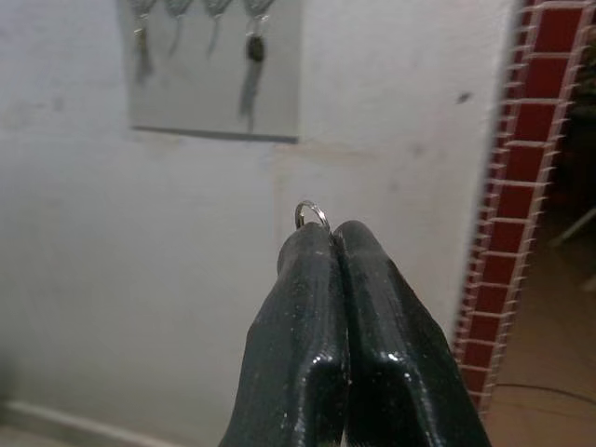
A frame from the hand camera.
1. Looking at this photo, what's the depth of the point at (160, 88)?
It's 56 centimetres away.
2. How far does the point at (522, 119) sit from the hook board at (216, 65)?
That's roughly 39 centimetres.
